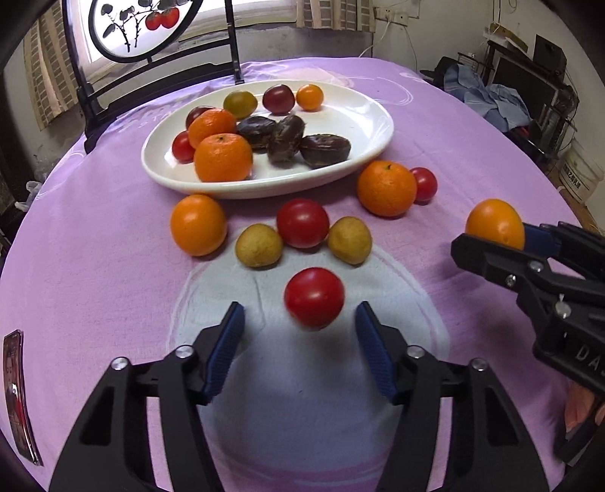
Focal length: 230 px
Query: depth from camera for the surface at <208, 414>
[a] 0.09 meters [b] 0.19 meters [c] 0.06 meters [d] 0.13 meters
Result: [a] 0.09 meters
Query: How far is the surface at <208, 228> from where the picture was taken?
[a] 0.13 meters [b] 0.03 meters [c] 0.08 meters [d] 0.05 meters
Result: [a] 0.13 meters
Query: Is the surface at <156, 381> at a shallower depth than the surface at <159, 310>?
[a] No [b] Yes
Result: [b] Yes
